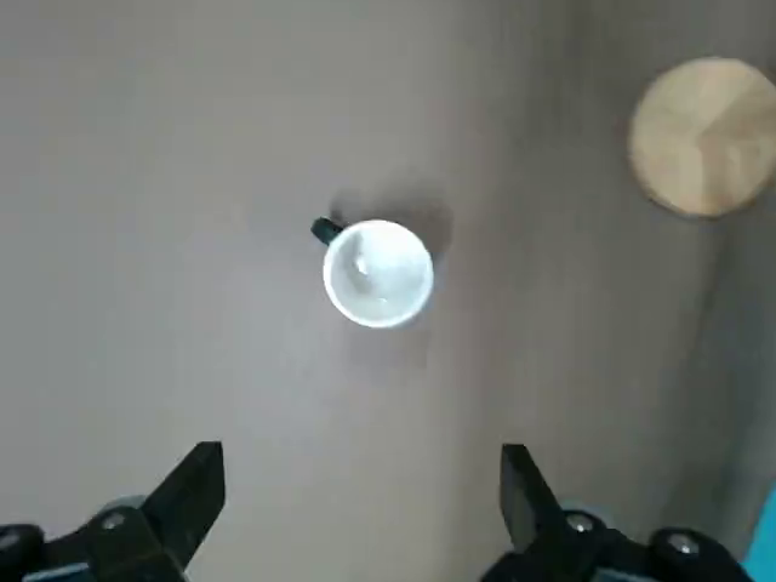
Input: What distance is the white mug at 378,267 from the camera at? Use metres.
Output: Roughly 0.50 m.
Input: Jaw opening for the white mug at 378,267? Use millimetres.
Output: Close to 102 mm.
